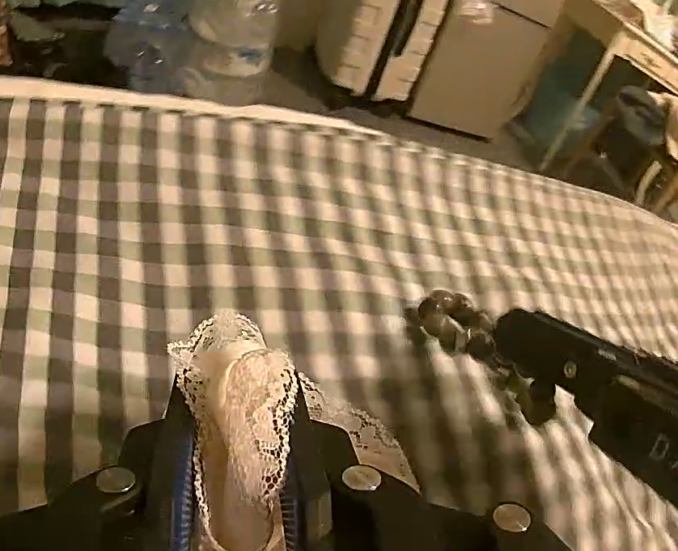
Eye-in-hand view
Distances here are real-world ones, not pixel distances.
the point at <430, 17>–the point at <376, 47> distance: 7.3 inches
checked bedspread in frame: yes
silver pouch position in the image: no silver pouch visible
